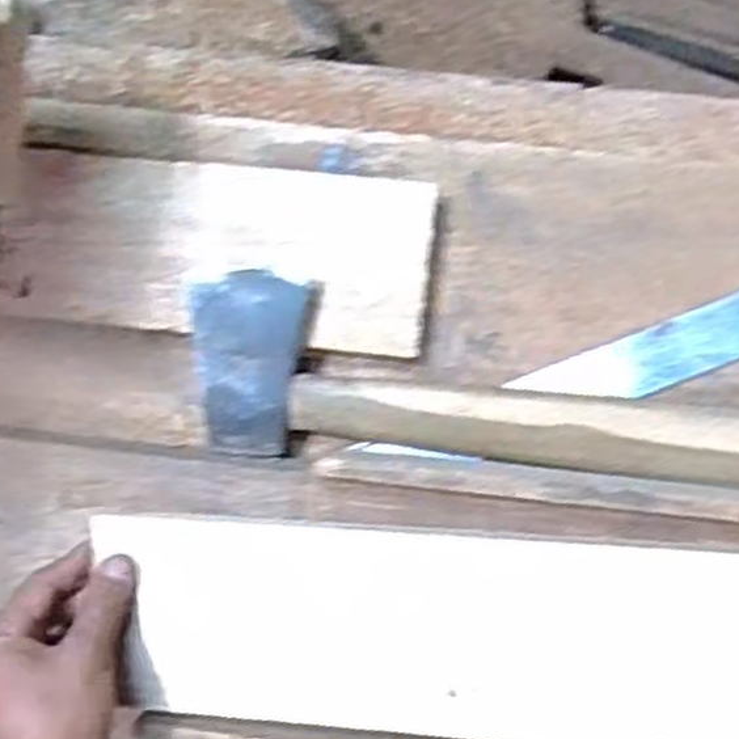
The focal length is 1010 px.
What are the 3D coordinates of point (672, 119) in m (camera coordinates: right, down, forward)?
(0.189, -0.156, 0.643)

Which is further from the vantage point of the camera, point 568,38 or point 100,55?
point 568,38

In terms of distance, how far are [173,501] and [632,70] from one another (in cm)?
80.3

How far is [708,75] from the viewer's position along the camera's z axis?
115.4 cm

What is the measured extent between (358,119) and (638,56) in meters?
0.60

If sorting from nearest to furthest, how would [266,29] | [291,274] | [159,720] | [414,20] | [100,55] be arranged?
[159,720], [291,274], [100,55], [266,29], [414,20]

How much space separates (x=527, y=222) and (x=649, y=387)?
4.93 inches

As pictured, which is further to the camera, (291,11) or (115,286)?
(291,11)

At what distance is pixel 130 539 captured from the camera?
0.56 m

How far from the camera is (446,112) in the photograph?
2.140 feet

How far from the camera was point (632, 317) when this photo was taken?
621 mm

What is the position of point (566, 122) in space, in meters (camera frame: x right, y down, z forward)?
(0.126, -0.158, 0.656)

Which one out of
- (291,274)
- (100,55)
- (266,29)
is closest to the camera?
(291,274)

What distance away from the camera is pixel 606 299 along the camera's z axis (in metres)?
0.62

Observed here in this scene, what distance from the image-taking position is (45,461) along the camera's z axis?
59.5 cm

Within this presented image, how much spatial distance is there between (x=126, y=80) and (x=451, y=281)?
0.846ft

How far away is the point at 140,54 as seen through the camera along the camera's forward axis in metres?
0.69

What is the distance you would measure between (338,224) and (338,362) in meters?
0.09

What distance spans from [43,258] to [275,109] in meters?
0.18

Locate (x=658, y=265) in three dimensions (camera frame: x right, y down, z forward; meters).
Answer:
(0.175, -0.063, 0.619)

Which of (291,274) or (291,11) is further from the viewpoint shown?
(291,11)

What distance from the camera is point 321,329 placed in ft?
2.01

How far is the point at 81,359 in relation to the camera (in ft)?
2.15
